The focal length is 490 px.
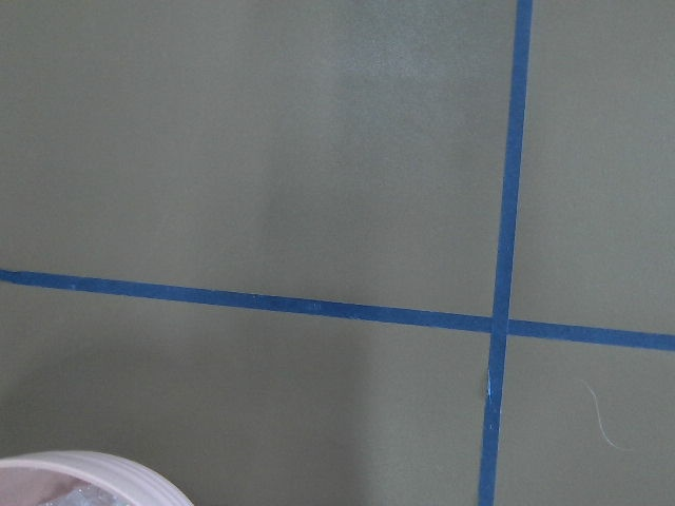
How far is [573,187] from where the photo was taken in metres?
0.316

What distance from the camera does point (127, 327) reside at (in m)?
0.333

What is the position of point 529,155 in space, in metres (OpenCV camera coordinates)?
(0.125, -0.063, 0.320)

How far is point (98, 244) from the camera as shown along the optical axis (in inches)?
13.31

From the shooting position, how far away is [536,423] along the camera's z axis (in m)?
0.308

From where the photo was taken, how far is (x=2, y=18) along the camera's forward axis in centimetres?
35.6

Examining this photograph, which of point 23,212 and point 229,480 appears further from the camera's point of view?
point 23,212

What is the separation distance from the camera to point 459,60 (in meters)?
0.327

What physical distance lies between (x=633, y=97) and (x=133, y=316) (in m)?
0.363

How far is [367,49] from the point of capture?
0.333m

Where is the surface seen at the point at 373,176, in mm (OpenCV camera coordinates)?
(23, -50, 327)

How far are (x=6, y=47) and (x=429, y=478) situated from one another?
0.422 meters

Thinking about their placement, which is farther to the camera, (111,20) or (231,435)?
(111,20)

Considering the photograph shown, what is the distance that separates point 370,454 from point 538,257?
16.7 cm

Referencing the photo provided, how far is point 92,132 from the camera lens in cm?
34.4

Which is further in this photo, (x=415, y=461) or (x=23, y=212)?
(x=23, y=212)

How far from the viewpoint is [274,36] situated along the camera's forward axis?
33.8 centimetres

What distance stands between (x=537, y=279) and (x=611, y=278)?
0.151ft

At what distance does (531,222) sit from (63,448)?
0.347 meters

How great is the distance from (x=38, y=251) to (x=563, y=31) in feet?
1.276

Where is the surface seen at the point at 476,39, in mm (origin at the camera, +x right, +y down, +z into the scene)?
(92, -142, 327)
